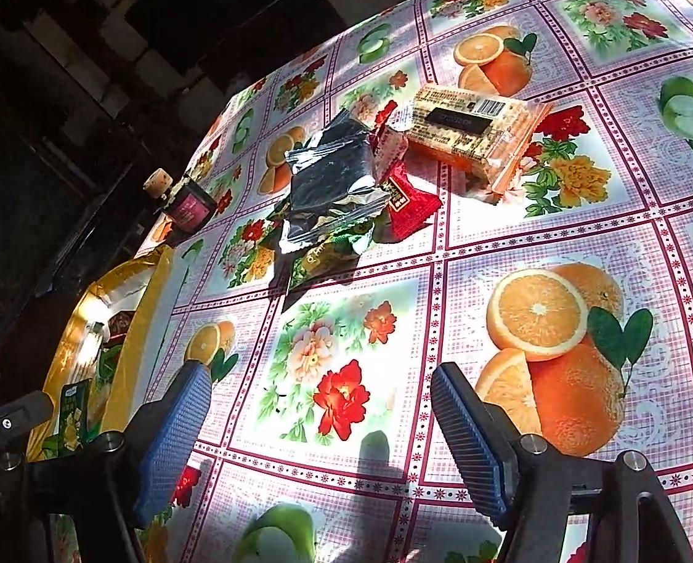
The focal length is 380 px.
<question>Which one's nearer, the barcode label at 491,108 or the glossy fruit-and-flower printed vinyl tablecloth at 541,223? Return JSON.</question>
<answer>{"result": "glossy fruit-and-flower printed vinyl tablecloth"}</answer>
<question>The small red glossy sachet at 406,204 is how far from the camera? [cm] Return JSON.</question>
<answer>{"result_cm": 22.1}</answer>
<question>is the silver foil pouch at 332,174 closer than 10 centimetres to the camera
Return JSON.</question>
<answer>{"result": false}</answer>
